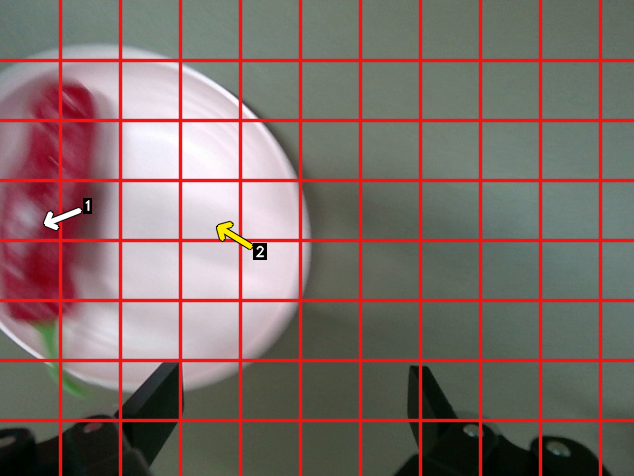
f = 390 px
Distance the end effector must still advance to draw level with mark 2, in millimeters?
80 millimetres
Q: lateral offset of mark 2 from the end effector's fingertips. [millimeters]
Left 52 millimetres
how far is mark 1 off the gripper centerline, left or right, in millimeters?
Left 135 millimetres
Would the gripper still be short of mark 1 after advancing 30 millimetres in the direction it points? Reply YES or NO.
YES
